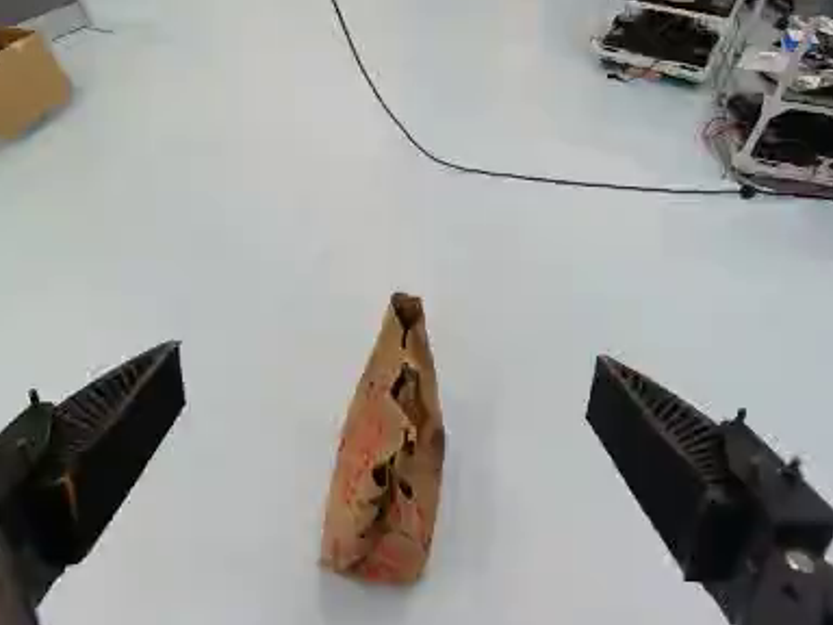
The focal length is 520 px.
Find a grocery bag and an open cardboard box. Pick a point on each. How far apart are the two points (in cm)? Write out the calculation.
Grocery bag: at (387, 454), depth ≈ 70.8 cm
Open cardboard box: at (20, 94), depth ≈ 190.8 cm
Difference in the image plane ≈ 159.2 cm
Depth difference = 190.8 - 70.8 = 120.0 cm
Total distance = √(difference in the image plane² + depth difference²) = √(159.2² + 120.0²) = 199.4 cm
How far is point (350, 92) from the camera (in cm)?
232.1
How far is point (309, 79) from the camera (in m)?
2.421
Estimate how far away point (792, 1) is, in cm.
356.3
